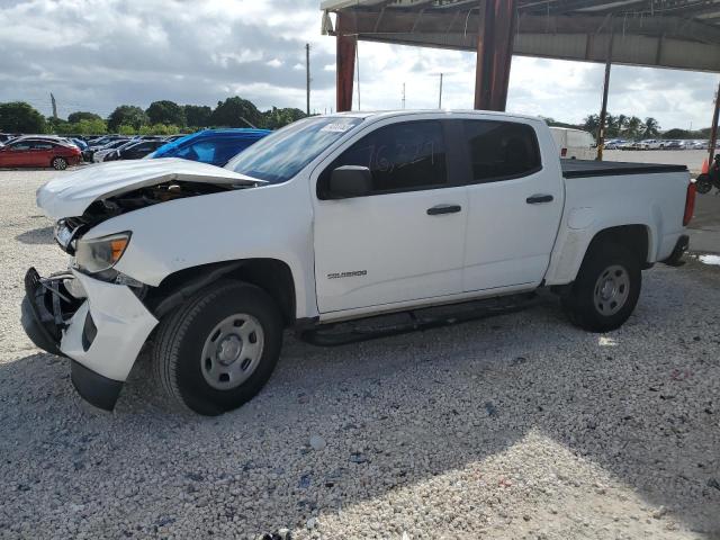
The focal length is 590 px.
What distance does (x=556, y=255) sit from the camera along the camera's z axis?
4906 mm

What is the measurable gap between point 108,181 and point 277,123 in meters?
73.5

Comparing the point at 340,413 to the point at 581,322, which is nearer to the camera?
the point at 340,413

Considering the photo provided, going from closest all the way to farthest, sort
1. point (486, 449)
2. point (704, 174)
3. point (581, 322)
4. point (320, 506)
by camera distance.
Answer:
point (320, 506)
point (486, 449)
point (581, 322)
point (704, 174)

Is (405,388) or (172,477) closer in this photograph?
(172,477)

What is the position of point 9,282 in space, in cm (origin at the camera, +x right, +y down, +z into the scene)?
(-384, 14, 651)

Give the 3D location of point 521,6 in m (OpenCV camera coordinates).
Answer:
(4.66, -7.62, 17.14)

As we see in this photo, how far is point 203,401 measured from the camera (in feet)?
11.7

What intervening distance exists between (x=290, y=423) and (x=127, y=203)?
1710 millimetres

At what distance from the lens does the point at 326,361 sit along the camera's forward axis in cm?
462

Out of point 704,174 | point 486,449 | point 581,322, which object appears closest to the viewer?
point 486,449

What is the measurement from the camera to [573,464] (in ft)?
10.7

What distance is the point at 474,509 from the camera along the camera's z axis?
2881 millimetres

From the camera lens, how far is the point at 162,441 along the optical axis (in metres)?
3.45

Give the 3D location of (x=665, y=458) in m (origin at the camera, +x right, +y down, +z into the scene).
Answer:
(1.72, 1.06, 3.34)

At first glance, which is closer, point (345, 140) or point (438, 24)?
point (345, 140)

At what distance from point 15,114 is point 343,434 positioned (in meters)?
67.1

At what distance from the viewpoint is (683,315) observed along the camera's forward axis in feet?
19.3

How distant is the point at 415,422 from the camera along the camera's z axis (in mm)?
3693

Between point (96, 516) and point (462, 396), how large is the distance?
2.33 meters

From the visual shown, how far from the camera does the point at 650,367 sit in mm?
4566

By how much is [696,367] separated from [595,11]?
16.9 m

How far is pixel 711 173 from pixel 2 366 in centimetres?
1659
